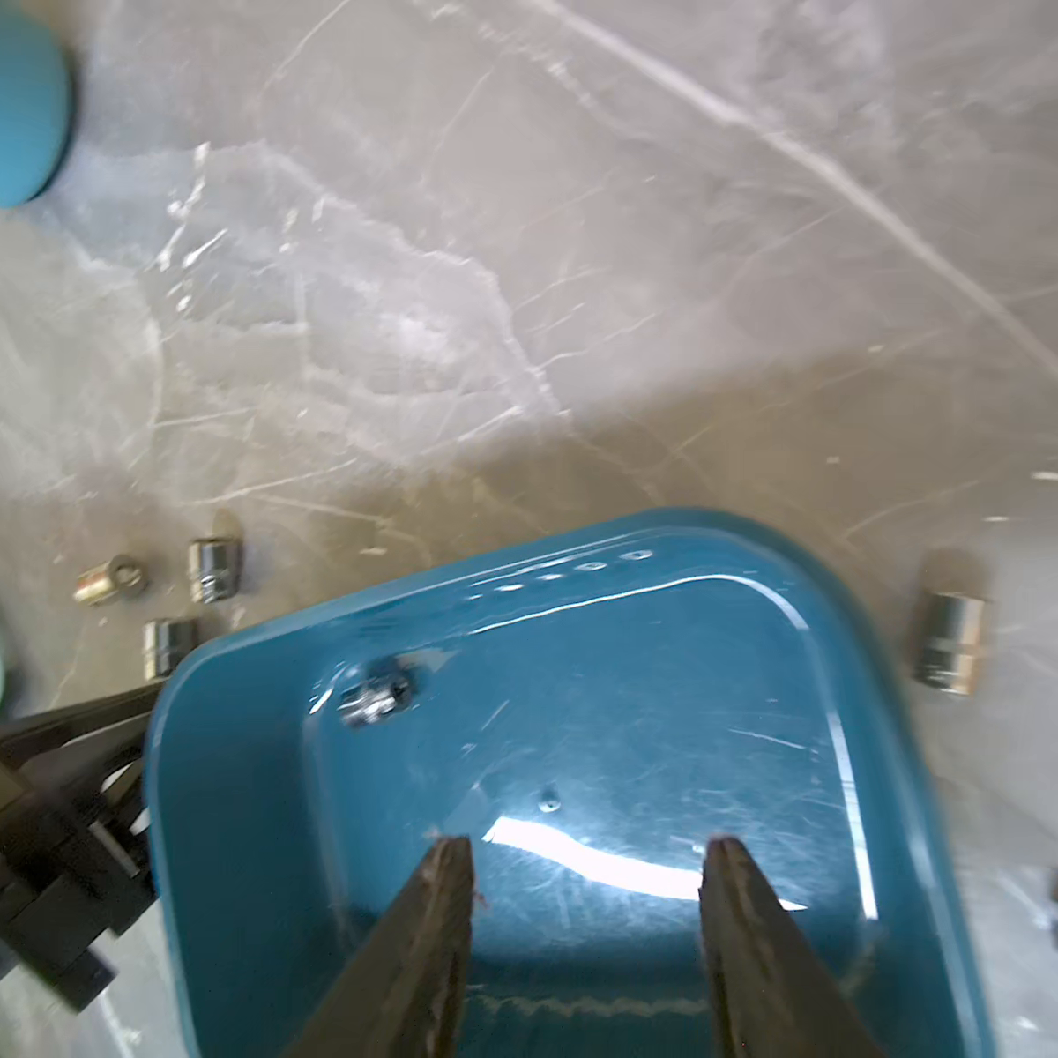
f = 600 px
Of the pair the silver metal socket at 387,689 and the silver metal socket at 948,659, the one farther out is the silver metal socket at 387,689.
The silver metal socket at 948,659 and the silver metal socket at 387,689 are 193 millimeters apart.
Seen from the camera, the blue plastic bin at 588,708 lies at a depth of 218 millimeters.
